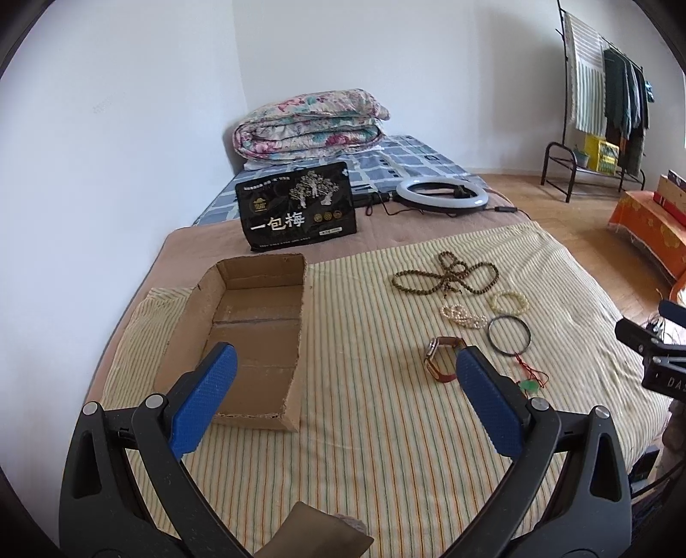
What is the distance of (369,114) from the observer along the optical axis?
3.452 ft

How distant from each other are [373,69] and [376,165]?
89.1 cm

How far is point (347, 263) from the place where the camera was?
0.470 metres

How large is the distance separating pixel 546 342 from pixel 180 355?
501mm

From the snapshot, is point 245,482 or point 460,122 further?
point 460,122

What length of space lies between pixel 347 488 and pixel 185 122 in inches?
41.57

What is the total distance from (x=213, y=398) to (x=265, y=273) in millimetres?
352

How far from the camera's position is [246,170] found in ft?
3.937

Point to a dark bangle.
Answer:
(510, 335)

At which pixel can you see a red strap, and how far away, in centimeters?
(441, 360), 29.9 centimeters

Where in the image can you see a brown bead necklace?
(446, 280)

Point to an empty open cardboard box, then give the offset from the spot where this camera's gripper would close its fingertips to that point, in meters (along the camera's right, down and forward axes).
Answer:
[253,326], offset (-0.133, 0.046, 0.235)

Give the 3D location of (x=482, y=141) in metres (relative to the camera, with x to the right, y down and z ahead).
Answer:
(1.026, -0.956, 1.600)

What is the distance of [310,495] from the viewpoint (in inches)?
7.36

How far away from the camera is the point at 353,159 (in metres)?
1.093

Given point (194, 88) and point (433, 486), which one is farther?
point (194, 88)

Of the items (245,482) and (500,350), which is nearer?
(245,482)

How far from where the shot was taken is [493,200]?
637 millimetres

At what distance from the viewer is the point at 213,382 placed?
0.084m

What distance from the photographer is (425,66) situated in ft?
4.169

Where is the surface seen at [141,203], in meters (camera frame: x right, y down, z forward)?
(-0.521, -0.173, 0.515)
